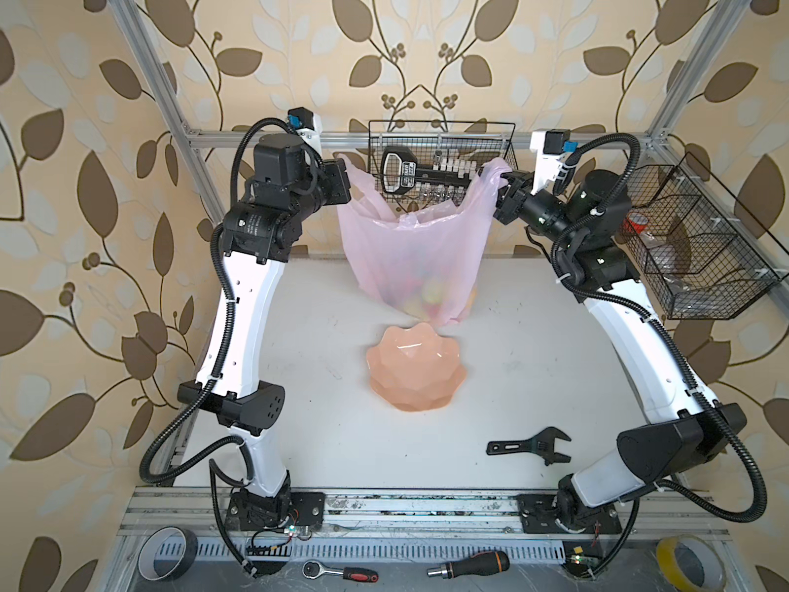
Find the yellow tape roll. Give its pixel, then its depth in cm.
(687, 562), 70.4 cm
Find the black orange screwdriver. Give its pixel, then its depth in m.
(483, 562), 0.690 m
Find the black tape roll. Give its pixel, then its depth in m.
(164, 553), 0.715 m
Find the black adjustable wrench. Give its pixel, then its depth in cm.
(543, 442), 83.7 cm
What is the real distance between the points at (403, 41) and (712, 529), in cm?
119.8
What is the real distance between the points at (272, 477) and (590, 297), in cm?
58.9
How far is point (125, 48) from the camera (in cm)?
76.1
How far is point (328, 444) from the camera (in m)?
0.962
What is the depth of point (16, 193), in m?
0.540
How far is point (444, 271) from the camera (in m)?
0.754
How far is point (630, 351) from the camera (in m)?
0.471
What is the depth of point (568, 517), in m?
0.677
